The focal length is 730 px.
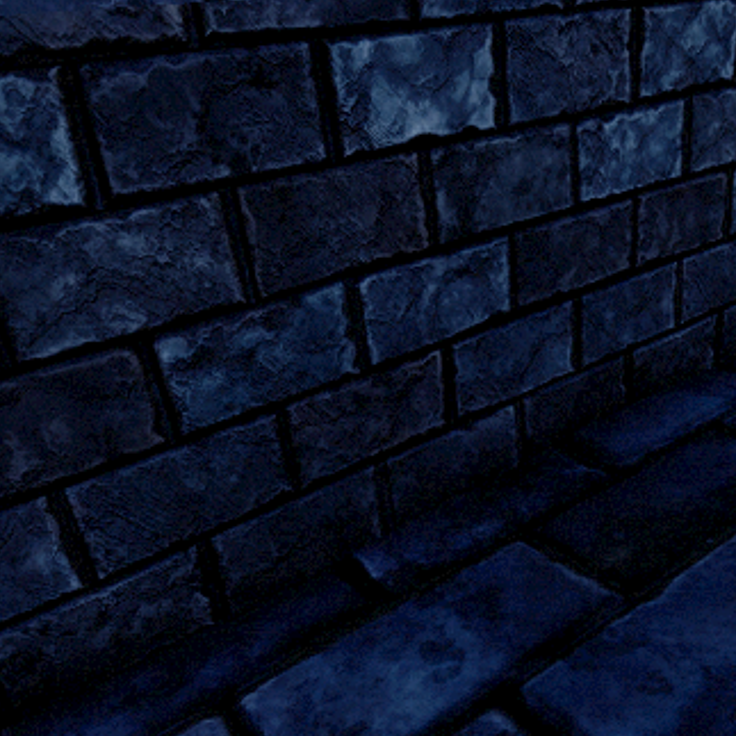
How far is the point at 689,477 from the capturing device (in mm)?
1548

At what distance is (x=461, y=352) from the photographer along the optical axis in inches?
58.8

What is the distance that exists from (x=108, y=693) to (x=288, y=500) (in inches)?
17.3

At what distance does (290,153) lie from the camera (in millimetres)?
1203

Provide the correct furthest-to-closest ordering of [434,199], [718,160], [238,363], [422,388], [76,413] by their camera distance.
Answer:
[718,160]
[422,388]
[434,199]
[238,363]
[76,413]

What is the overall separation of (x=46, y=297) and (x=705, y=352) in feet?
5.43

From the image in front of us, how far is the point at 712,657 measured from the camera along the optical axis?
1042mm

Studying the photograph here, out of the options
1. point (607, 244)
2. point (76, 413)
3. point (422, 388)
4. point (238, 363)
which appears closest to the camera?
point (76, 413)

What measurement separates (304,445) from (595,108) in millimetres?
918

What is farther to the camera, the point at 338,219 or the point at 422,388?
the point at 422,388

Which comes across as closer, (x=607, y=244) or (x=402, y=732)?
(x=402, y=732)

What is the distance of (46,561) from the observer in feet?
3.74

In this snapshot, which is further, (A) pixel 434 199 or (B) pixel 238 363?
(A) pixel 434 199

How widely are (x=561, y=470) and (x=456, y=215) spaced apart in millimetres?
624

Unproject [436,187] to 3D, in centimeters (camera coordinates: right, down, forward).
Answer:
(13, -32, 137)

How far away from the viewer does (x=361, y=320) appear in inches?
53.0

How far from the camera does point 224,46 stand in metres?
1.11

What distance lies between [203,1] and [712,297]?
4.79ft

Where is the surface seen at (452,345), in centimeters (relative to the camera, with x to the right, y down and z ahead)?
(17, -4, 148)

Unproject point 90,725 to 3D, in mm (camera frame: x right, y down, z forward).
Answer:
(-440, 573, 1144)

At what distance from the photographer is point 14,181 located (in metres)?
1.01

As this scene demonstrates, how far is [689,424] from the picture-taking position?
1738mm

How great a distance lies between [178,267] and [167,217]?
2.9 inches
